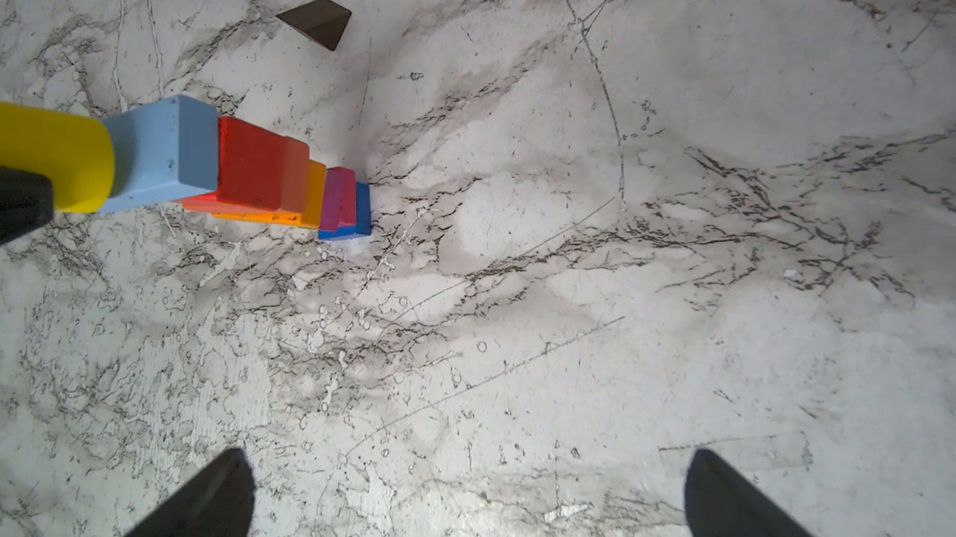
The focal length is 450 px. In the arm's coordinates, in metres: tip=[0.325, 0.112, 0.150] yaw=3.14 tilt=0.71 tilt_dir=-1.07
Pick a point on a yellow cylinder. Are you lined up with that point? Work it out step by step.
Yellow cylinder: pixel (32, 159)
Going straight down, the gripper lands at: (573, 370)
Error right in the picture ≈ -0.121 m
Error up in the picture ≈ 0.072 m
Picture right, in the arm's axes = (cos(yaw), sin(yaw)) = (cos(3.14), sin(3.14)) = (-1.000, 0.002)
Picture up, in the arm's axes = (-sin(yaw), cos(yaw)) = (-0.002, -1.000)
Move = error right × picture right + error up × picture up = -0.121 × (-1.000, 0.002) + 0.072 × (-0.002, -1.000) = (0.121, -0.072) m
Target = tip + move = (0.325, 0.112) + (0.121, -0.072) = (0.446, 0.040) m
Length of the move = √(0.121² + (-0.072)²) = 0.141 m
Lined up (within 0.02 m)? 0.141 ≥ 0.02, so no
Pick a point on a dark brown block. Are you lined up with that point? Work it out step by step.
Dark brown block: pixel (317, 21)
Going straight down, the gripper lands at: (573, 370)
Error right in the picture ≈ -0.147 m
Error up in the picture ≈ 0.196 m
Picture right, in the arm's axes = (cos(yaw), sin(yaw)) = (cos(3.14), sin(3.14)) = (-1.000, 0.002)
Picture up, in the arm's axes = (-sin(yaw), cos(yaw)) = (-0.002, -1.000)
Move = error right × picture right + error up × picture up = -0.147 × (-1.000, 0.002) + 0.196 × (-0.002, -1.000) = (0.147, -0.196) m
Target = tip + move = (0.325, 0.112) + (0.147, -0.196) = (0.472, -0.084) m
Length of the move = √(0.147² + (-0.196)²) = 0.245 m
Lined up (within 0.02 m)? 0.245 ≥ 0.02, so no
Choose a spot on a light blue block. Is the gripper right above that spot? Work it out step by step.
Light blue block: pixel (169, 157)
Going straight down, the gripper lands at: (573, 370)
Error right in the picture ≈ -0.104 m
Error up in the picture ≈ 0.078 m
Picture right, in the arm's axes = (cos(yaw), sin(yaw)) = (cos(3.14), sin(3.14)) = (-1.000, 0.002)
Picture up, in the arm's axes = (-sin(yaw), cos(yaw)) = (-0.002, -1.000)
Move = error right × picture right + error up × picture up = -0.104 × (-1.000, 0.002) + 0.078 × (-0.002, -1.000) = (0.104, -0.078) m
Target = tip + move = (0.325, 0.112) + (0.104, -0.078) = (0.429, 0.034) m
Length of the move = √(0.104² + (-0.078)²) = 0.130 m
Lined up (within 0.02 m)? 0.130 ≥ 0.02, so no
